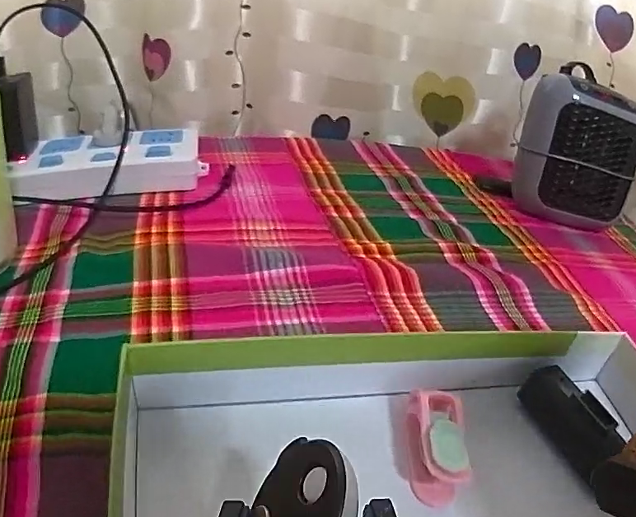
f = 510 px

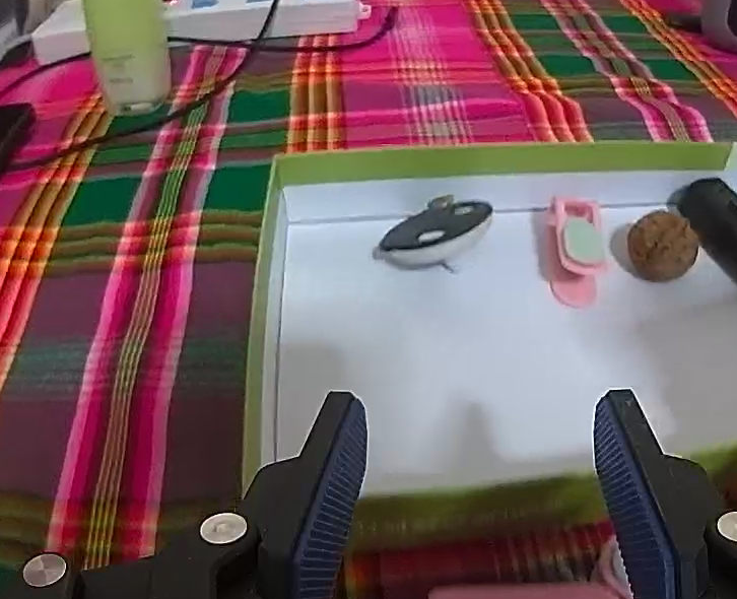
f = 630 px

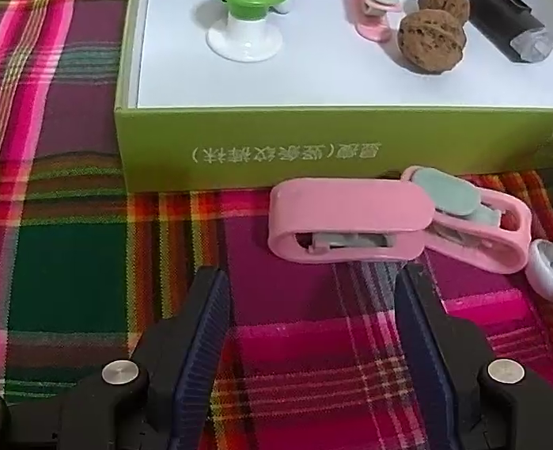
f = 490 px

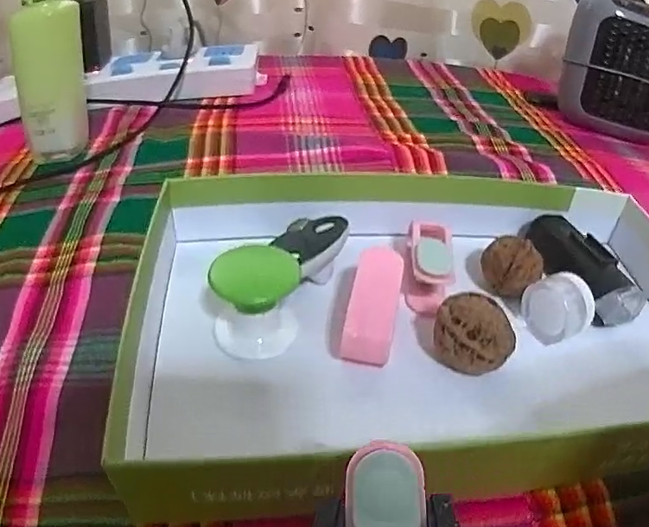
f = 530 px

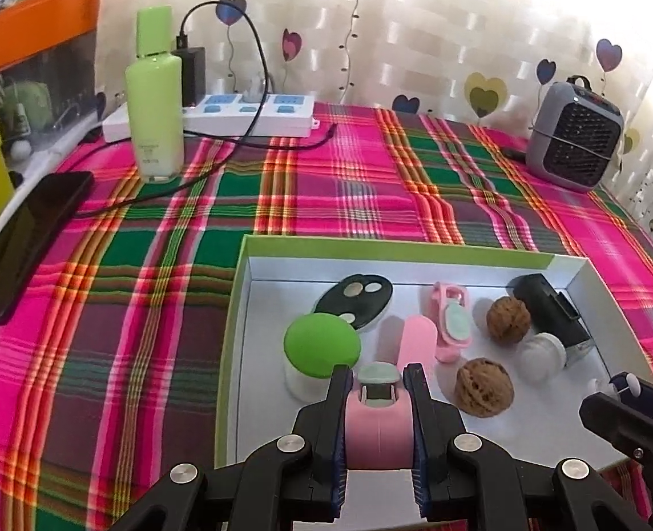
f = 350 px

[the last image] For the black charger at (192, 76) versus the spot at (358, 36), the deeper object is the spot at (358, 36).
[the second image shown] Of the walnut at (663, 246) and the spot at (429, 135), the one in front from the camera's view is the walnut at (663, 246).
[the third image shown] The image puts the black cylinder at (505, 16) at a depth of 22.1 centimetres.
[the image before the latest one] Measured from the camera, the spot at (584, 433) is 13.3 centimetres away.
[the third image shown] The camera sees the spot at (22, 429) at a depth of 7.1 centimetres.
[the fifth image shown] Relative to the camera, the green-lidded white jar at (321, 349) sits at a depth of 14.6 centimetres.
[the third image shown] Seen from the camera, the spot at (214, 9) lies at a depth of 21.6 centimetres.
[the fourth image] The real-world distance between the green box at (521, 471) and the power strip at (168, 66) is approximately 39.9 centimetres.
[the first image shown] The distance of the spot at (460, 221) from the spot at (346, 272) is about 13.8 centimetres.
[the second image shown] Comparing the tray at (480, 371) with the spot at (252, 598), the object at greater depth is the tray at (480, 371).
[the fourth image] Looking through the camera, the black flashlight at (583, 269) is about 22.4 centimetres away.
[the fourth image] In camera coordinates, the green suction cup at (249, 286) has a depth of 18.2 centimetres.
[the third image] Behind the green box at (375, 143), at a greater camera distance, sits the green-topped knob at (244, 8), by 3.1 centimetres.
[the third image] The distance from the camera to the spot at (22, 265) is 13.5 centimetres.
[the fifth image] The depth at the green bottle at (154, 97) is 23.0 centimetres.
